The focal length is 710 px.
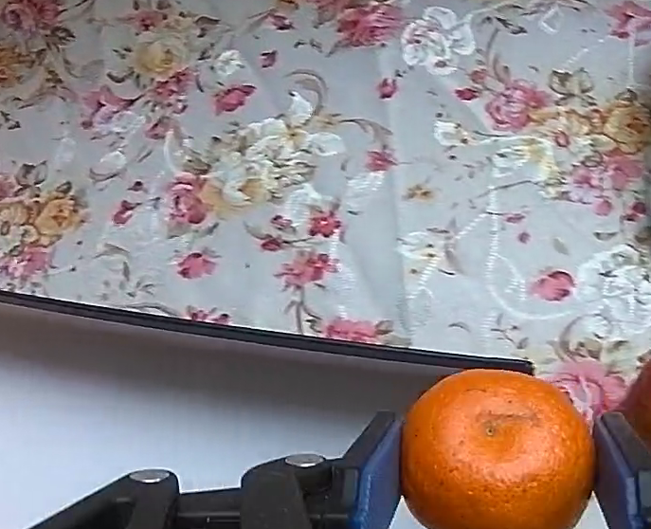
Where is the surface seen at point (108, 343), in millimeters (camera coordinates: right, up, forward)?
(-83, -29, 256)

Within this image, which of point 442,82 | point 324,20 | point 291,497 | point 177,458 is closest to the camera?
point 291,497

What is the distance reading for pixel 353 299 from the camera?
0.250 meters

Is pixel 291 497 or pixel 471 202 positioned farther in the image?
pixel 471 202

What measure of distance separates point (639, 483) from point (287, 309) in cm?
16.9

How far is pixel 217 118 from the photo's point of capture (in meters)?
0.291

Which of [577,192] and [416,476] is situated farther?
[577,192]

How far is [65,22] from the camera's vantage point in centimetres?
30.1

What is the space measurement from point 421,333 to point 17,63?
0.229 metres

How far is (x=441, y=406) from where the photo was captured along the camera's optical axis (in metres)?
0.134

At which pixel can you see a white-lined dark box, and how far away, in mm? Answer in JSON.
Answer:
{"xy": [25, 368], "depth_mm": 263}

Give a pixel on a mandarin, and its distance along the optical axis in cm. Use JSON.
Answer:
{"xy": [498, 463], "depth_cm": 12.2}

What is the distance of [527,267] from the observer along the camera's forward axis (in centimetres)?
24.1

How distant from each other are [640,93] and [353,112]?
11.5 centimetres

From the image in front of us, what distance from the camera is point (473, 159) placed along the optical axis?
10.21 inches

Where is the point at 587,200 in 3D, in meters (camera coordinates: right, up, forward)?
(0.095, 0.024, 0.245)

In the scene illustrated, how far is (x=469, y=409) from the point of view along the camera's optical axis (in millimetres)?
131

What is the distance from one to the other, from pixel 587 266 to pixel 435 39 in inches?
4.53

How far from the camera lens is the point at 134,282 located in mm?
271
